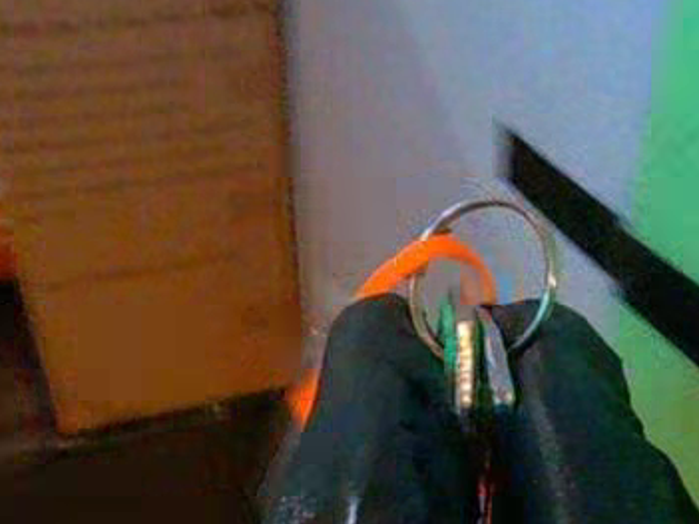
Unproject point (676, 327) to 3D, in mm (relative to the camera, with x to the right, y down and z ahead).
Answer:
(73, 15, 173)

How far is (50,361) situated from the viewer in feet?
1.66

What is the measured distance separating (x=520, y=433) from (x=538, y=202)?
0.16 metres

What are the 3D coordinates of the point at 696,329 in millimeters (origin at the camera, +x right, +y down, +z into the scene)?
(74, 15, 166)

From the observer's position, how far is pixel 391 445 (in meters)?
0.06

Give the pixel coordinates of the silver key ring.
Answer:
(488,269)

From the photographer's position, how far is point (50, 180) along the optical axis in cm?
46.0

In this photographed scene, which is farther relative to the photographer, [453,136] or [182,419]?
[182,419]

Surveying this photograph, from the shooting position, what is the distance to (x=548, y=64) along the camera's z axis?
20.8 cm

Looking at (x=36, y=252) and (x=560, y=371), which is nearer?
(x=560, y=371)

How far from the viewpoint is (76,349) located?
50.8 cm

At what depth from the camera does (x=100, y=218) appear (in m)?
0.48

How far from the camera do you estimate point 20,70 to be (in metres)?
0.43

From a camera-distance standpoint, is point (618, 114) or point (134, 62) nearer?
point (618, 114)

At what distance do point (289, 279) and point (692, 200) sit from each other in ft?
1.27

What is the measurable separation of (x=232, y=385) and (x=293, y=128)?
0.18 meters

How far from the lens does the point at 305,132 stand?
0.47 m

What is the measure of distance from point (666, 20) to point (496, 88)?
0.271ft
